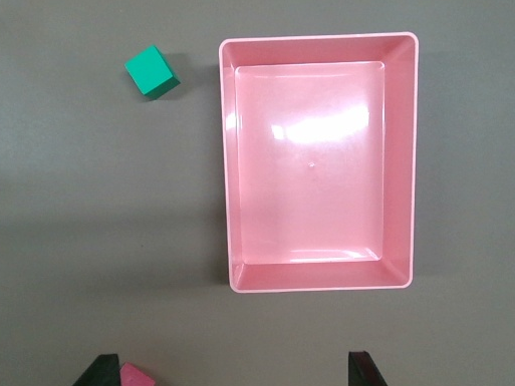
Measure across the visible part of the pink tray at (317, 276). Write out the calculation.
Physical size: about 32.1 cm
Opposite edges: (318, 36), (326, 289)
Size in pixels = sqrt((326 - 318)^2 + (289 - 36)^2) = 253 px
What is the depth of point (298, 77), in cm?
56.3
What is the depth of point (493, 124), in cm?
56.9
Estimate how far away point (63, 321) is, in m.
0.634
